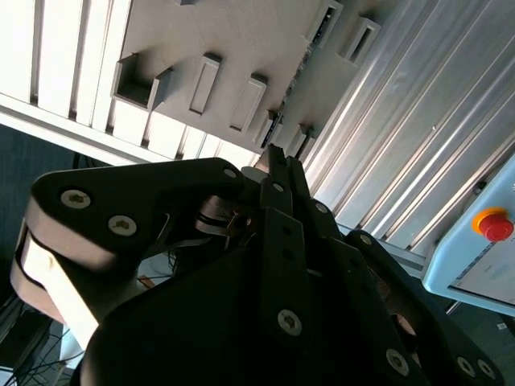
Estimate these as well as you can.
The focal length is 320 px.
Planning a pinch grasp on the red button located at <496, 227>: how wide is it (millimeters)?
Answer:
29 mm
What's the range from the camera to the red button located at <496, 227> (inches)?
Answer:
13.1 in
